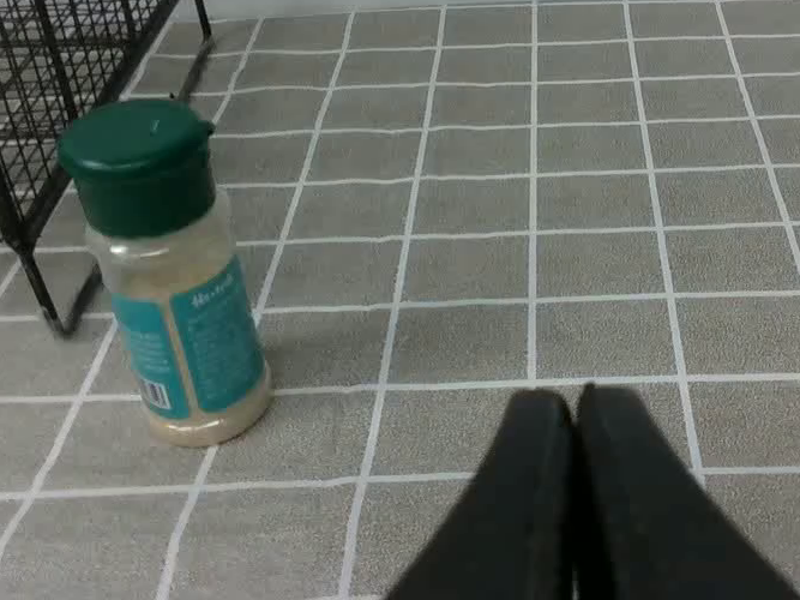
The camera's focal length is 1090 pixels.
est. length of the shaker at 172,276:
4.3 inches
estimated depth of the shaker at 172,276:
11.8 inches
